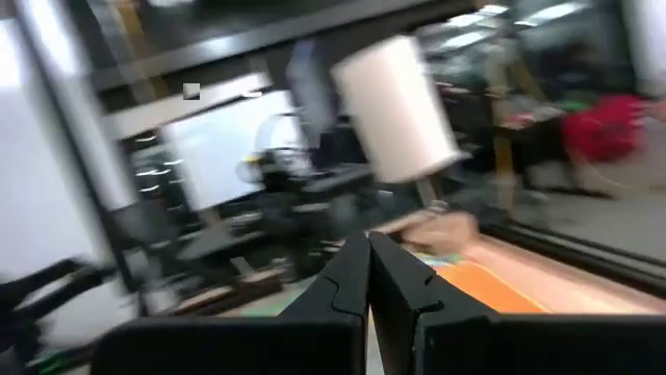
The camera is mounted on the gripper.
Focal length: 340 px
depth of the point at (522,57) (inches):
148.5
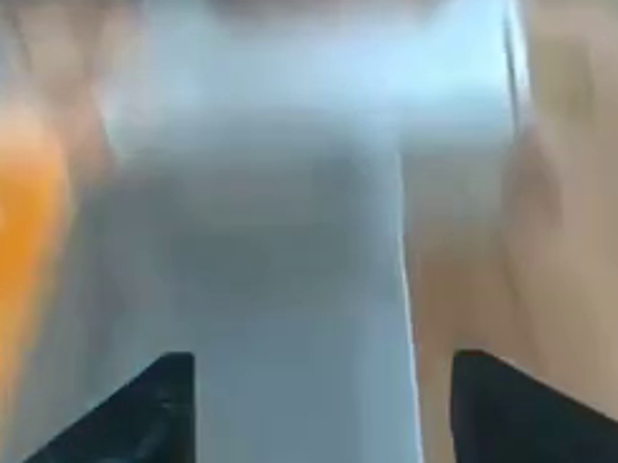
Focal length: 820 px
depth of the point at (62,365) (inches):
12.1
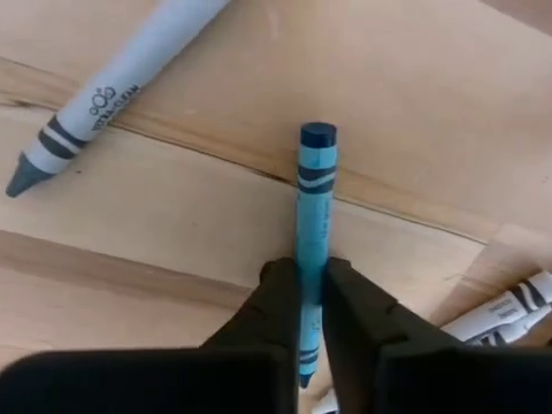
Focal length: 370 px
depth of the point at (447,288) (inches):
4.0
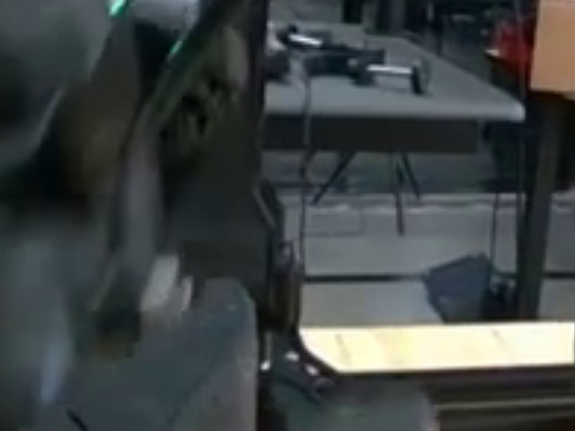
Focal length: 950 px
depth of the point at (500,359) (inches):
30.1
